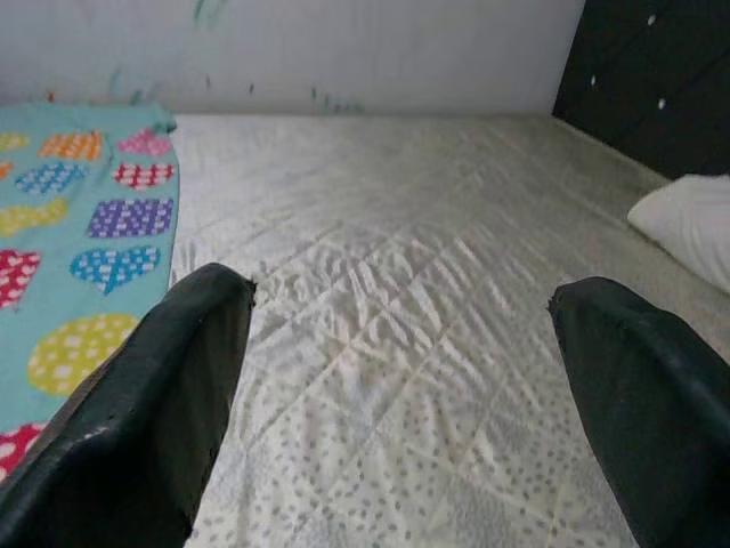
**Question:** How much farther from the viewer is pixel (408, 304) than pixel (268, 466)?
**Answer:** From the camera, pixel (408, 304) is more distant than pixel (268, 466) by 233 mm.

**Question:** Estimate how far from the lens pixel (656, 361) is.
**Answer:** The z-distance from the camera to pixel (656, 361) is 70 mm.

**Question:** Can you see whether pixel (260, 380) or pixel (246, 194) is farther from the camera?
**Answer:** Of pixel (260, 380) and pixel (246, 194), the one farther from the camera is pixel (246, 194).

